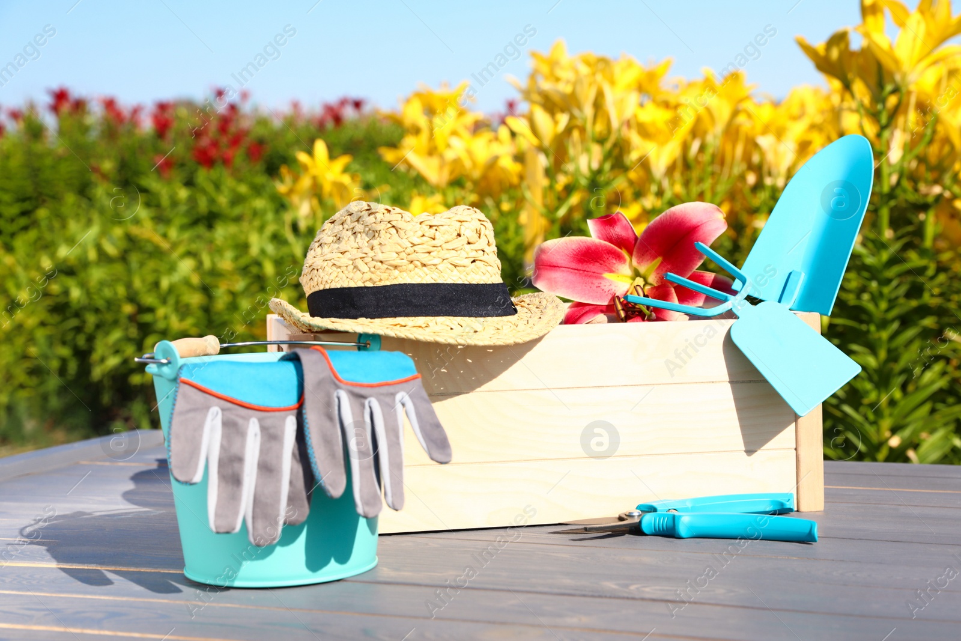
> Distance between the pruning shears near (709, 519) and the turquoise metal bucket near (295, 547) please
I need it in meters. Format: JSON
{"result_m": 0.312}
> How far does the camera sit from the pruning shears (meters)? Format: JSON
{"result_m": 0.871}
> Estimate how far from the lens the turquoise metal bucket is. I need it in meters. Format: JSON
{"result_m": 0.773}
> What is the true 3D distance from the straw hat near (414, 279) to the turquoise trowel near (795, 276) (meters)? Format: JSON
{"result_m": 0.322}
> how far away is the turquoise trowel from the camera in this shot
I need it in meters. Format: JSON
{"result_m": 0.955}
